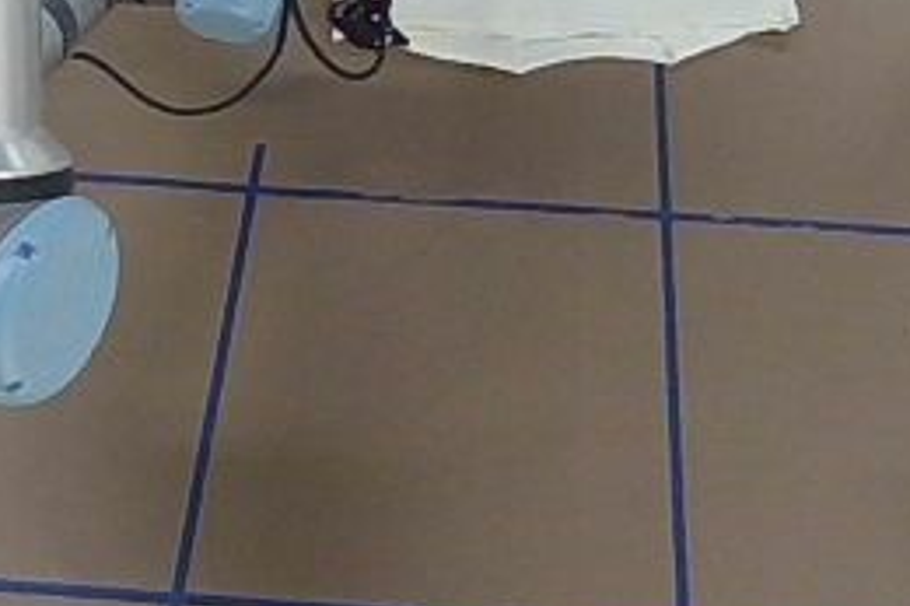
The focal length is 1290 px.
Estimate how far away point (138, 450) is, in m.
1.091
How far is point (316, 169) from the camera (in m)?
1.261
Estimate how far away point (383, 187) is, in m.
1.250
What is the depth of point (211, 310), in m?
1.172
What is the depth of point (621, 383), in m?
1.129
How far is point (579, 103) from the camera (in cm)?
131.1
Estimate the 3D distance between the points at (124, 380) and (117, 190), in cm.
21.0
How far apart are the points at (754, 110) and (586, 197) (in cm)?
21.1
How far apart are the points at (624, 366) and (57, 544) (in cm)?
50.1
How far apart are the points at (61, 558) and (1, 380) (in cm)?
41.0
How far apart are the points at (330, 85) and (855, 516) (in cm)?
65.0
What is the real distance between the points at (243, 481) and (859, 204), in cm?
63.7
